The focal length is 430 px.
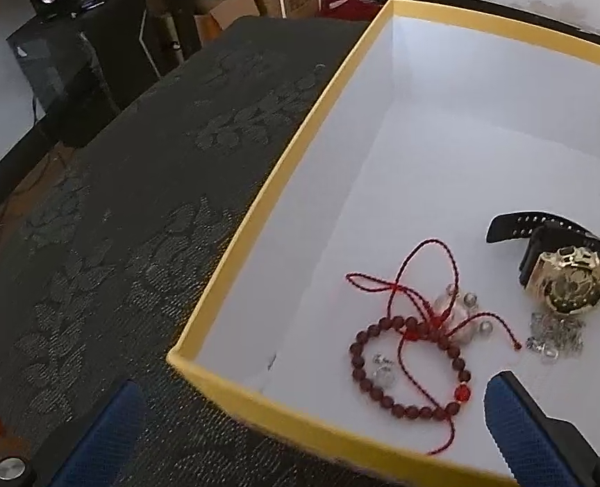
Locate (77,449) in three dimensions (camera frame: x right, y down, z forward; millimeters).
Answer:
(-47, 43, 73)

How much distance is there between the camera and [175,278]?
0.937 feet

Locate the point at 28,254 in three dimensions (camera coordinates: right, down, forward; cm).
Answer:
(-23.7, 0.8, 31.7)

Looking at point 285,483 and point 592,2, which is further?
point 592,2

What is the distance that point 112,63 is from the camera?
0.87m

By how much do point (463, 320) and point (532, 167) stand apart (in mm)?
158

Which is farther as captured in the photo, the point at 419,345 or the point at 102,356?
the point at 102,356

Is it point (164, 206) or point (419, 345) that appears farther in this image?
point (164, 206)

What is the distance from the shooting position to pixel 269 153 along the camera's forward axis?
350 millimetres

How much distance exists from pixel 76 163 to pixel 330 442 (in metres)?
0.37

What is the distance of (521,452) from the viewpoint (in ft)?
0.27

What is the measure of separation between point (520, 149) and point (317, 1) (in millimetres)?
1286

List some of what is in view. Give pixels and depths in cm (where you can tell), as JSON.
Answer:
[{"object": "thin red cord", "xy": [420, 280]}, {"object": "dark red bead bracelet", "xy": [406, 363]}, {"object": "dark patterned cloth", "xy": [142, 225], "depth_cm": 31.9}]

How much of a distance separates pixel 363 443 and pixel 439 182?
236 mm

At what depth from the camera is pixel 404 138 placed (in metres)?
0.34

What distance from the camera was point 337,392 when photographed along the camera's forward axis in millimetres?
224

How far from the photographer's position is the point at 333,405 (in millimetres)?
220

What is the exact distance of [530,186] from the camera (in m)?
0.30
